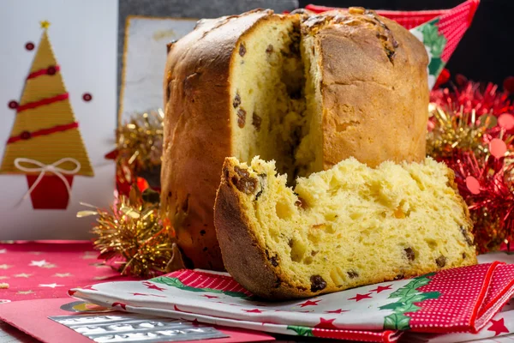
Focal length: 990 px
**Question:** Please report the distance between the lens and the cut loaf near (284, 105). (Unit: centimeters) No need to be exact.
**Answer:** It's about 63 centimeters away.

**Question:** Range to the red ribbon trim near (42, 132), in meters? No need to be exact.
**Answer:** That's 0.76 meters.

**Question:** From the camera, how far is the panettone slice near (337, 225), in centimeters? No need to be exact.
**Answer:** I'd estimate 57 centimeters.

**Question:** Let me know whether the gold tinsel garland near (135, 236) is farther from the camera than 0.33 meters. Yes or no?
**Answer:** Yes.

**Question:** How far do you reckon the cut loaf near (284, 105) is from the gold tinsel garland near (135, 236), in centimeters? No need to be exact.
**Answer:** 14 centimeters

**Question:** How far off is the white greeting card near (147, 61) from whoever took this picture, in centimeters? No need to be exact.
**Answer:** Close to 78 centimeters.

